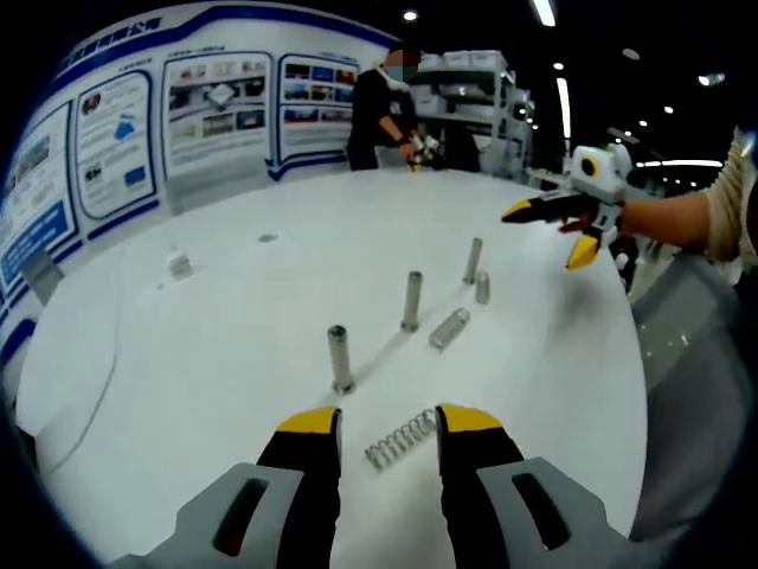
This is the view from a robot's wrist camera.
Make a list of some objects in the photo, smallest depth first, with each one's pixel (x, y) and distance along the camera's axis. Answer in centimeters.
- metal spring: [386, 452]; 13.6 cm
- metal bolt: [409, 324]; 22.9 cm
- metal spring: [448, 330]; 23.1 cm
- small white plastic object: [179, 266]; 27.8 cm
- white storage box: [435, 104]; 210.2 cm
- white storage box: [417, 91]; 252.4 cm
- white storage box: [483, 112]; 289.2 cm

